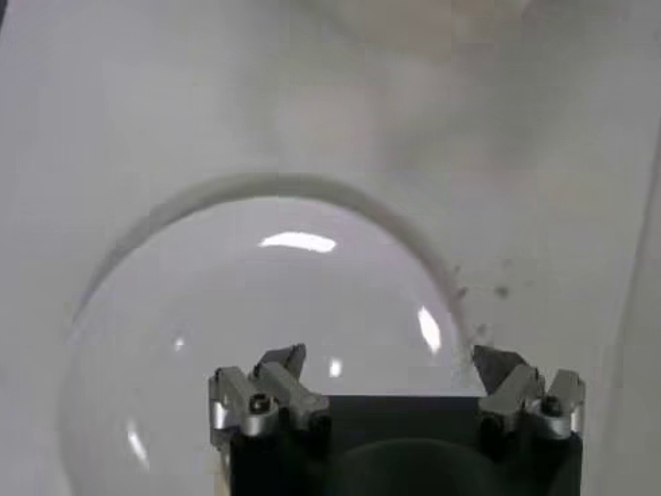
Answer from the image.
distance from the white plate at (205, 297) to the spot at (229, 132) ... 0.137m
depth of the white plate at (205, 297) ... 0.366m
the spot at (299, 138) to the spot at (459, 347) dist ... 0.230m
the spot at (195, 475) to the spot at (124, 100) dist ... 0.307m
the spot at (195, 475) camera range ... 0.369m
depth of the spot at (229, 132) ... 0.376m
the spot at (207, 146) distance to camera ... 0.374m
